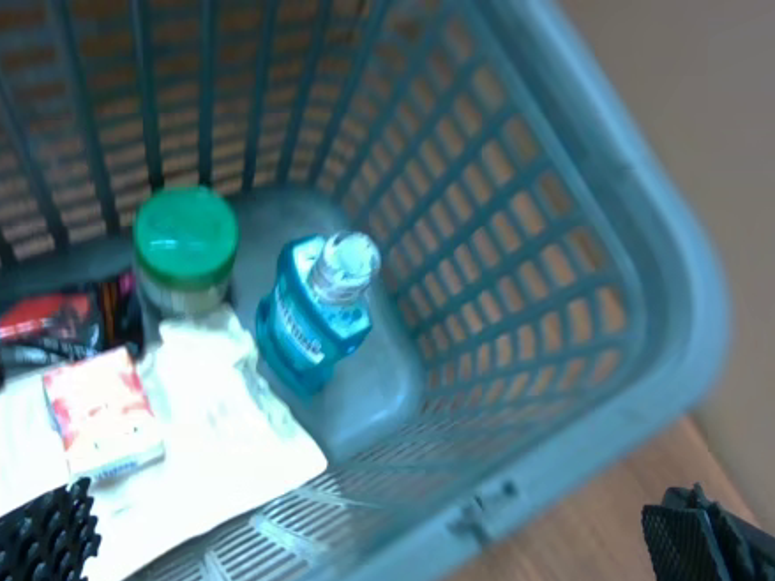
Suppose a grasp at the current spot misses the round green lid. Seen from the camera, which side of the round green lid did the empty grasp land on, left or right? Answer in JSON. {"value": "right"}
Coming at the round green lid from the side opposite the gripper: is that from the right or left in the image? Answer in JSON. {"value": "left"}
Is the grey basket at (x=6, y=115) closer to the right or left edge of the photo? Answer in JSON. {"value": "left"}
